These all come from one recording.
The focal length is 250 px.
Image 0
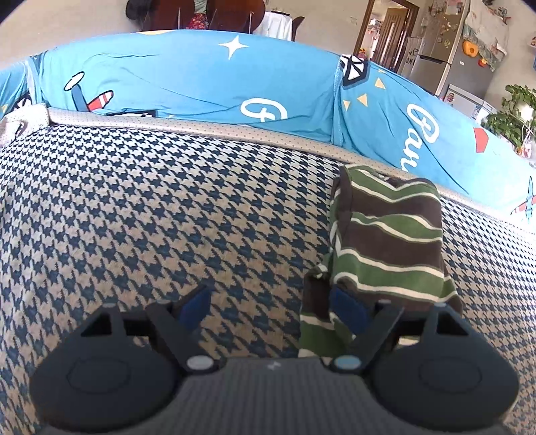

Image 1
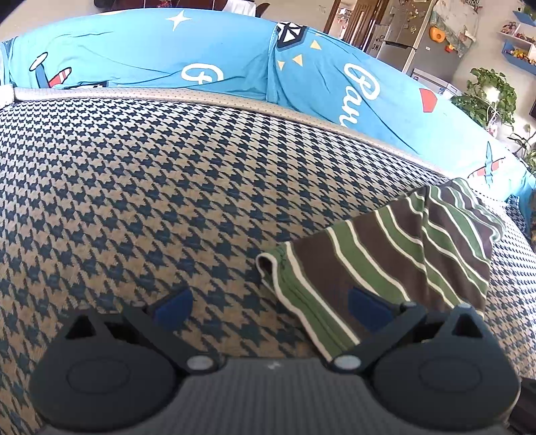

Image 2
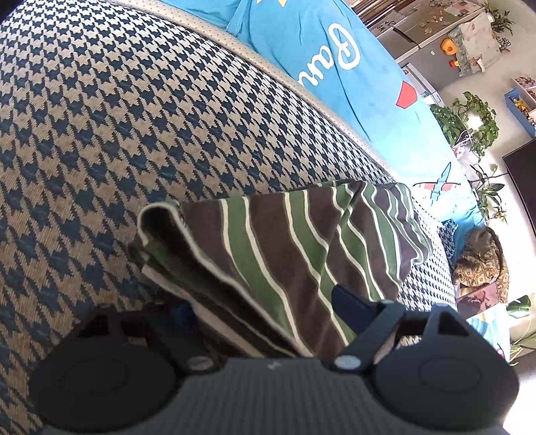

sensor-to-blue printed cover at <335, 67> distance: 0.347 m.
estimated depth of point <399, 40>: 1.599 m.
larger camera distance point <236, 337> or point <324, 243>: Point <324, 243>.
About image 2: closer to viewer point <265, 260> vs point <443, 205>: Point <265, 260>.
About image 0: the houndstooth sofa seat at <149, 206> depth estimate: 0.245 m.
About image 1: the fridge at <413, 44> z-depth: 1.492 m.
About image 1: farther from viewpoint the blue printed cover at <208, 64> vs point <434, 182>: Point <434, 182>.
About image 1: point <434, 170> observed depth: 0.464 m.
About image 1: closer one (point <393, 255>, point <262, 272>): Point <262, 272>.
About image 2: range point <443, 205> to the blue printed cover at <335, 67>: 0.562 m.
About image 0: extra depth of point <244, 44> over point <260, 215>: 0.064 m.
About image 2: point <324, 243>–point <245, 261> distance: 0.094 m.
